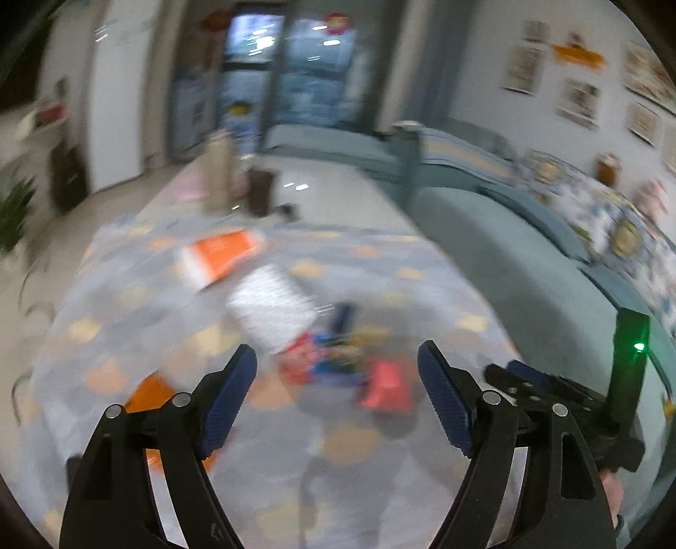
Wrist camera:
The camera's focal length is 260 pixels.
What's the 3D distance the teal sofa near [520, 262] to the surface at [325, 249], in cm? Leave out the unit.
59.5
Need to know the nearer one: the surface at [462, 87] or the teal sofa near [520, 262].
teal sofa near [520, 262]
Say the depth of the surface at [325, 249]. [cm] Leave out the unit.
47.2
Depth estimate for the surface at [164, 365], please. [cm] Leave out the unit.
22.6
Which has the larger depth value, the surface at [290, 156] or the surface at [209, 93]?
surface at [209, 93]
